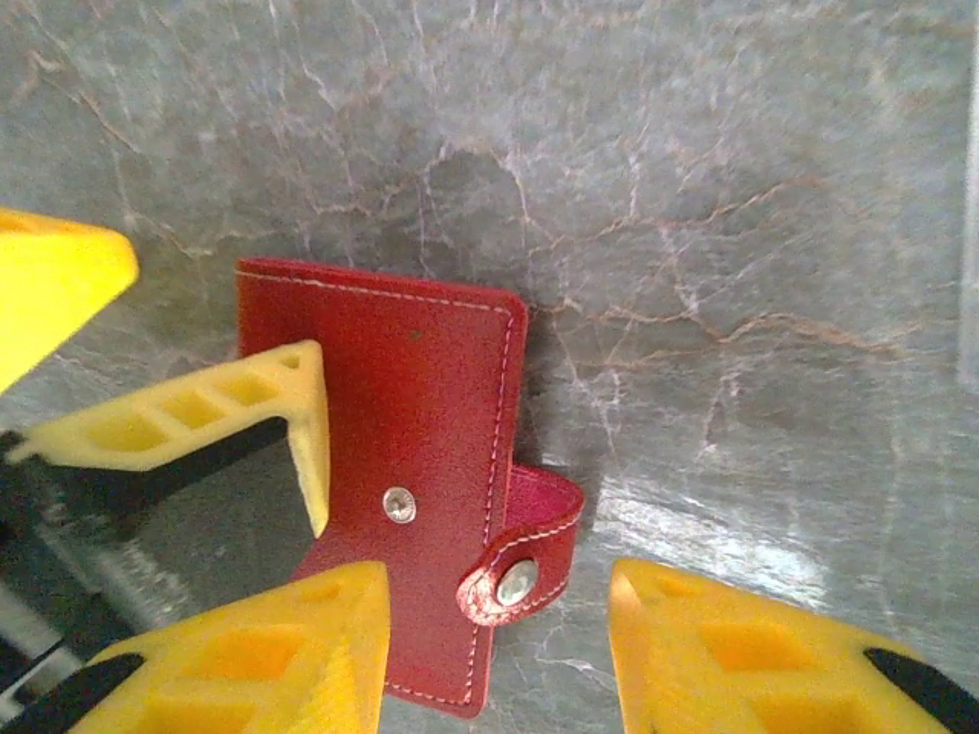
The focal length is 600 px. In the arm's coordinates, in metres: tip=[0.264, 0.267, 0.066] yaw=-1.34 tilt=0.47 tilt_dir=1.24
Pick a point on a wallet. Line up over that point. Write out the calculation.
Wallet: at (470, 531)
Spot straight below the gripper: (582, 471)
Gap right in the image ≈ -0.022 m
Gap up in the image ≈ -0.011 m
Image right, in the arm's axes = (cos(yaw), sin(yaw)) = (cos(-1.34), sin(-1.34)) = (0.229, -0.973)
Image up, in the arm's axes = (-sin(yaw), cos(yaw)) = (0.973, 0.229)
Move = gap right * image right + gap up * image up = -0.022 * (0.229, -0.973) + (-0.011) * (0.973, 0.229) = (-0.016, 0.019) m
Goal = tip + move = (0.264, 0.267) + (-0.016, 0.019) = (0.248, 0.286) m
Distance to move = sqrt((-0.016)^2 + 0.019^2) = 0.025 m
Lined up before the move (within 0.02 m)? 0.025 >= 0.02, so no
